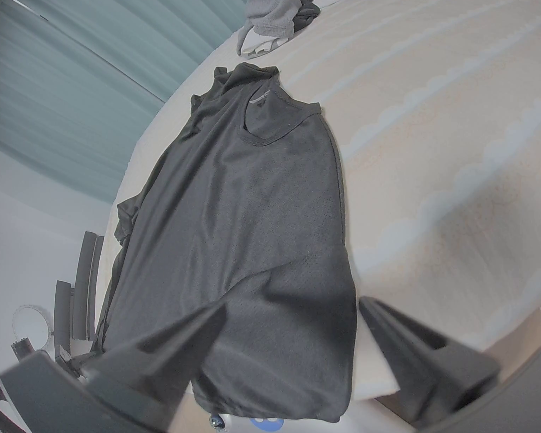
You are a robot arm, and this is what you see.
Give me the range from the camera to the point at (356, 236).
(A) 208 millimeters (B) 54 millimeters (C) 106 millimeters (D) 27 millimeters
(C) 106 millimeters
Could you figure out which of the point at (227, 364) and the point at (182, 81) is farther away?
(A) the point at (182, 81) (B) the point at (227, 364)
(A) the point at (182, 81)
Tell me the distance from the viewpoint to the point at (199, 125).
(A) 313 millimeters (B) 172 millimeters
(A) 313 millimeters
